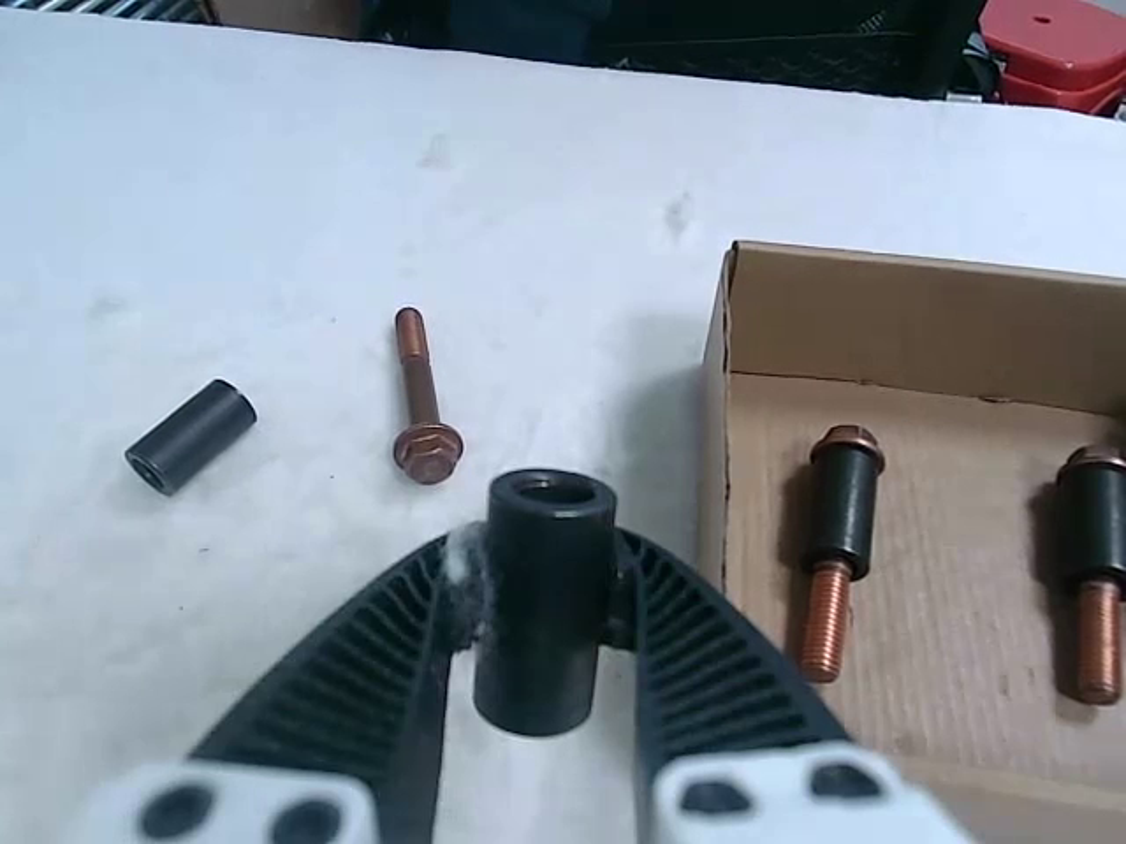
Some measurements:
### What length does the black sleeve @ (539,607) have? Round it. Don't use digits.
four centimetres

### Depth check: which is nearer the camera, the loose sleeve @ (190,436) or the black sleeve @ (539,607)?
the black sleeve

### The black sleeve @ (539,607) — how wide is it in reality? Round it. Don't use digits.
two centimetres

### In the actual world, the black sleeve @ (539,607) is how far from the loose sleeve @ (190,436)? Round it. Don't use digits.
sixteen centimetres

